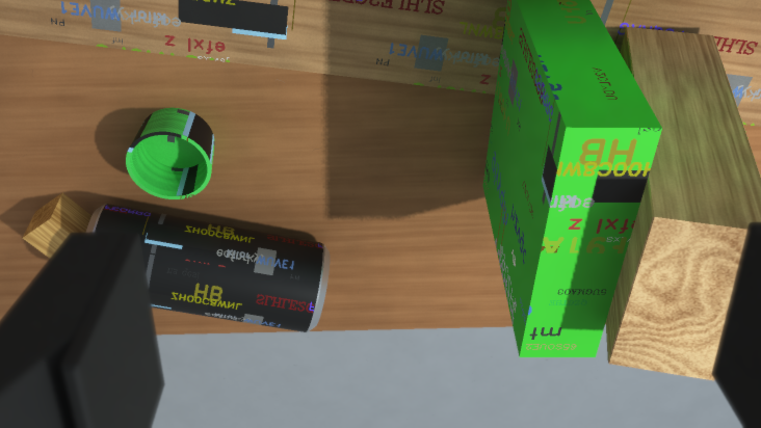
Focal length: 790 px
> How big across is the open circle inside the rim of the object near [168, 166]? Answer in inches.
1.6
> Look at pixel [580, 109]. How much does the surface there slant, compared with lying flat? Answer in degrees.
90
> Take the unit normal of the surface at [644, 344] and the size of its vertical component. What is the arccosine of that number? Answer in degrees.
12
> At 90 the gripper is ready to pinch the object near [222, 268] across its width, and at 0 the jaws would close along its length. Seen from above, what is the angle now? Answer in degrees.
15
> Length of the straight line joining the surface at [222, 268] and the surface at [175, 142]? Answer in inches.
2.9
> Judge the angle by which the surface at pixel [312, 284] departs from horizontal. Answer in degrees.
48
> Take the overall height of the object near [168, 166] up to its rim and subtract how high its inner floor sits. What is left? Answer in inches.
0.9
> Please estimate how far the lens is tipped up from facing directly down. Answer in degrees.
40
